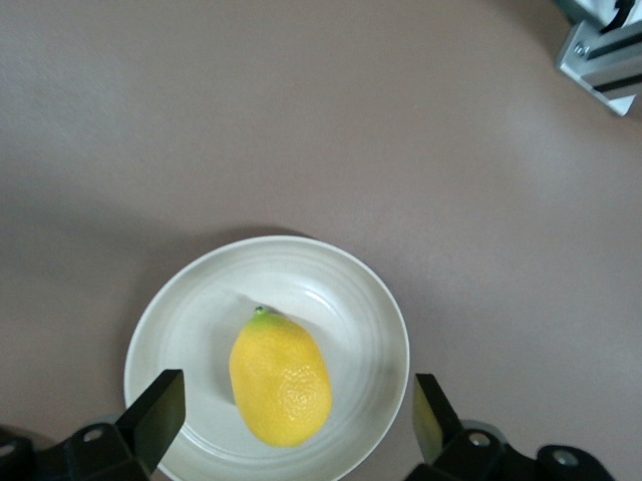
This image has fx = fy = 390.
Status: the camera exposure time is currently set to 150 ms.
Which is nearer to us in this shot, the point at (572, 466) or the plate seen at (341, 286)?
the point at (572, 466)

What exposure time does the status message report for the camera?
The reported camera exposure time is 150 ms.

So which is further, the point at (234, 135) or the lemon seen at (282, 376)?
the point at (234, 135)

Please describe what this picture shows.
A yellow lemon rests on a white plate on a plain greyish-brown surface, with black gripper fingers at the lower edge and a metallic part in the upper right corner.

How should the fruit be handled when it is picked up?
Grasp its sides gently, without squeezing.

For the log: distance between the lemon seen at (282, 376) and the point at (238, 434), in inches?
approx. 3.5 in

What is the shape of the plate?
The plate is round.

